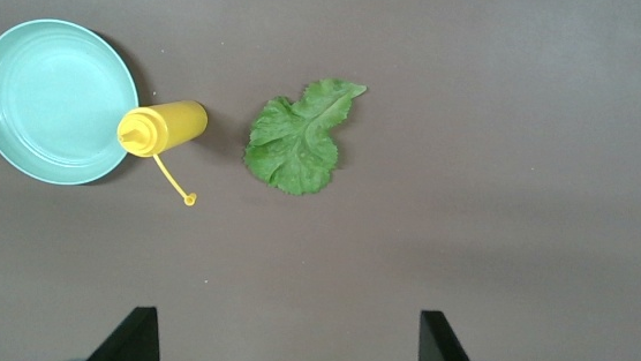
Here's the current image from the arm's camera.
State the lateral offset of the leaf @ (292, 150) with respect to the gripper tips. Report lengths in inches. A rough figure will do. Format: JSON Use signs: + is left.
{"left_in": 1}
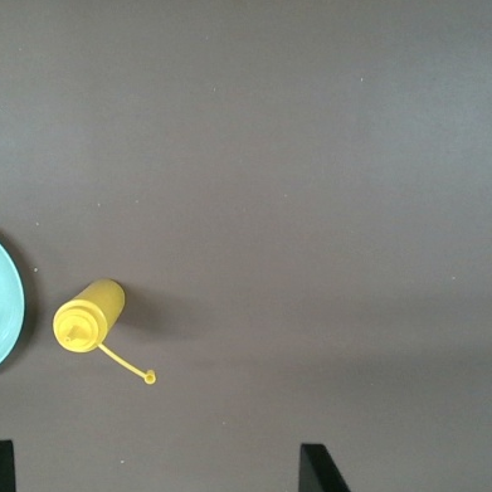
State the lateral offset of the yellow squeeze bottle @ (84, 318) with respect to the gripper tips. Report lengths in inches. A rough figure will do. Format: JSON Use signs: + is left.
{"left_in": 3}
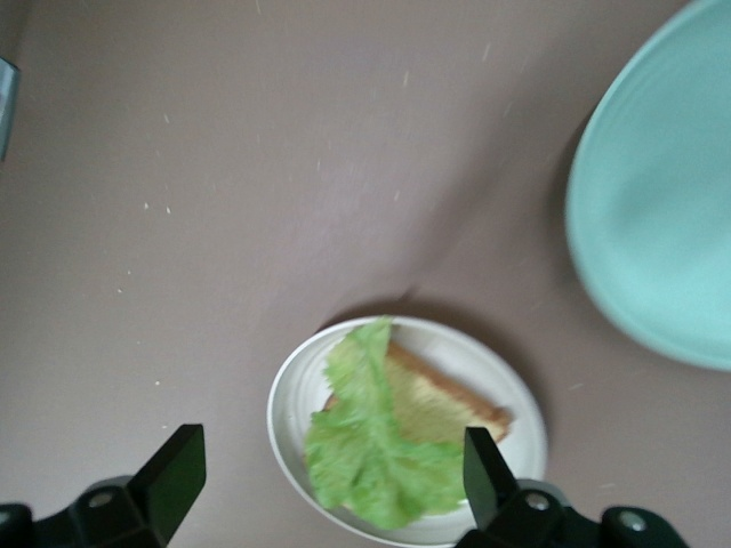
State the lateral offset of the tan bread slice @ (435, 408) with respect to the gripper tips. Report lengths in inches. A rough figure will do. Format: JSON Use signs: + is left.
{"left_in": -2}
